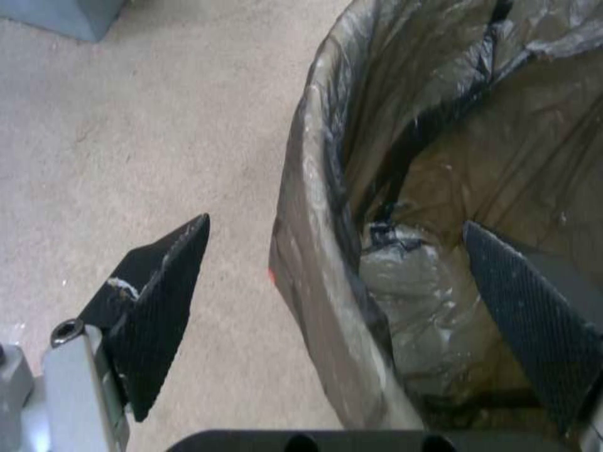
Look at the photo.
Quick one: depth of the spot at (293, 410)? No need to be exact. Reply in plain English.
About 33 centimetres from the camera.

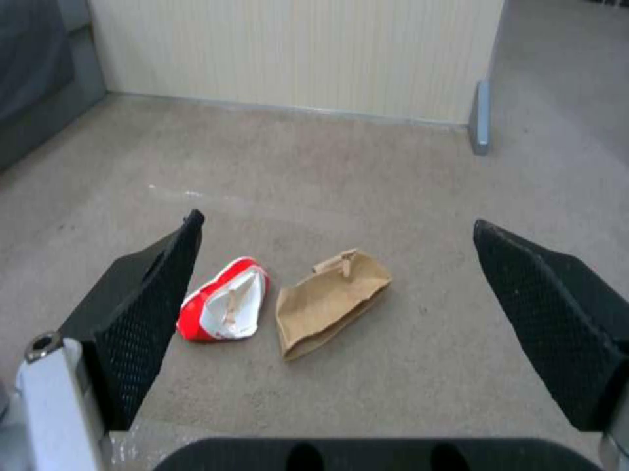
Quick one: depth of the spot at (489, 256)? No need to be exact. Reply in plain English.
About 11 centimetres from the camera.

